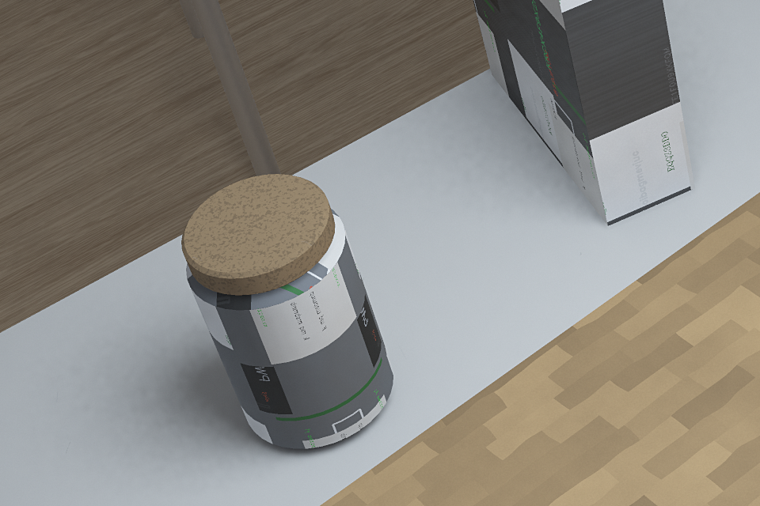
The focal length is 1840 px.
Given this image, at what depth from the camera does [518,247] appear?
1033 millimetres

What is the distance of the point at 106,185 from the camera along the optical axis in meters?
2.271

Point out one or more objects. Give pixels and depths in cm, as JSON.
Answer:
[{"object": "jar", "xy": [287, 311], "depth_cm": 88.6}]

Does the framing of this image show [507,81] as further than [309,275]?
Yes

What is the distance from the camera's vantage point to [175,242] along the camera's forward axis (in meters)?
1.111

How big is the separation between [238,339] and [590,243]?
22.6 cm

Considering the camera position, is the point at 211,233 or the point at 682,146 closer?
the point at 211,233

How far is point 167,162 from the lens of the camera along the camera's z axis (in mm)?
2276

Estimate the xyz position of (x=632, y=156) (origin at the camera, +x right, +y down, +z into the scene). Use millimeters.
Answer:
(138, -52, 1003)

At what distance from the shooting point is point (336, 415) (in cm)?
93.6

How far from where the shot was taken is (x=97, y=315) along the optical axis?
1078 mm

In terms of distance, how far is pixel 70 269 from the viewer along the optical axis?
2166mm

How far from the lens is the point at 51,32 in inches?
101.11

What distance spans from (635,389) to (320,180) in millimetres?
275

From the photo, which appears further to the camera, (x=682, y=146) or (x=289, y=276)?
(x=682, y=146)

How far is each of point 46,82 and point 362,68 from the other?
1.484 feet

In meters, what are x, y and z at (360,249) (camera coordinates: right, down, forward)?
(-0.011, -0.002, 1.064)

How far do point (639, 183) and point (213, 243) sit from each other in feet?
0.840
